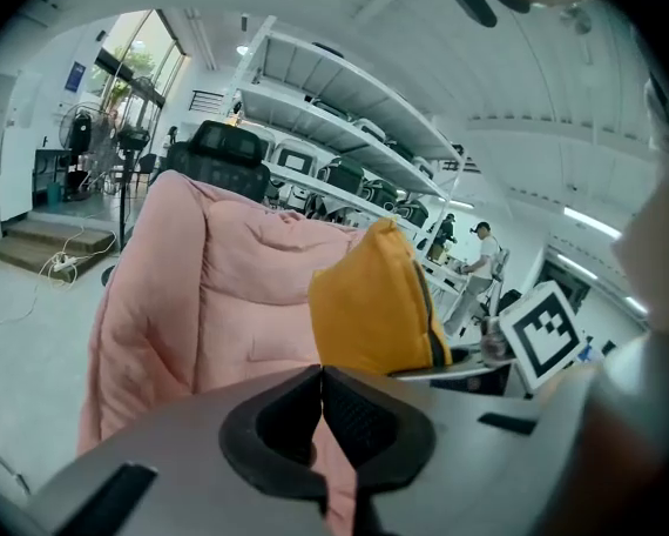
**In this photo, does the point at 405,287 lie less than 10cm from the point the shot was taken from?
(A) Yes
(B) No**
(B) No

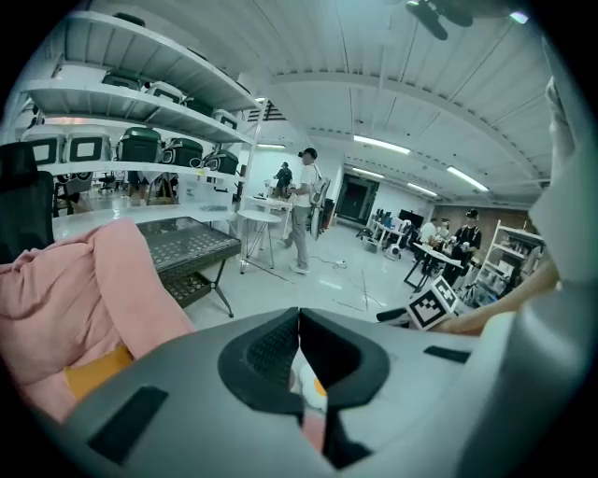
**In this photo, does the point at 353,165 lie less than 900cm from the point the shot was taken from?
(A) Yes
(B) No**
(A) Yes

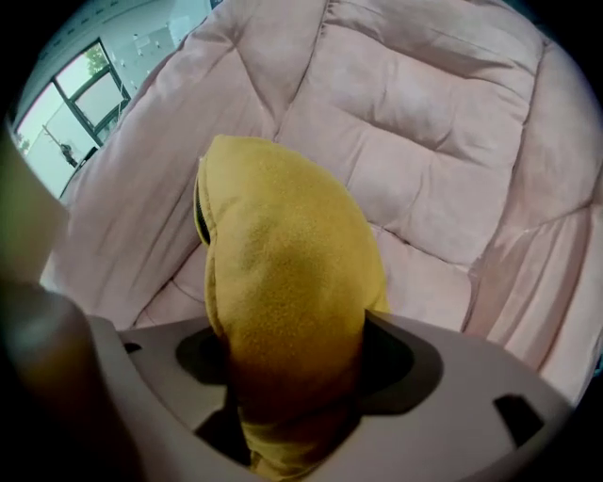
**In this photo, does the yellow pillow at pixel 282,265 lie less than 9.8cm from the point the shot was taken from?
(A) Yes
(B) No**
(A) Yes

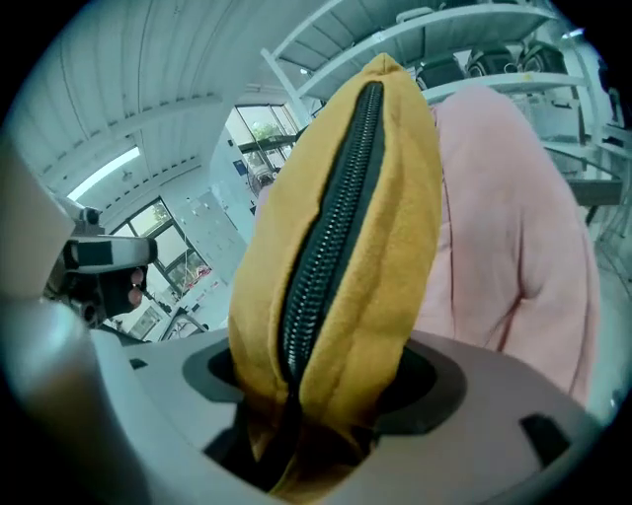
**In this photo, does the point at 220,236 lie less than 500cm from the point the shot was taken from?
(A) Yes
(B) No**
(A) Yes

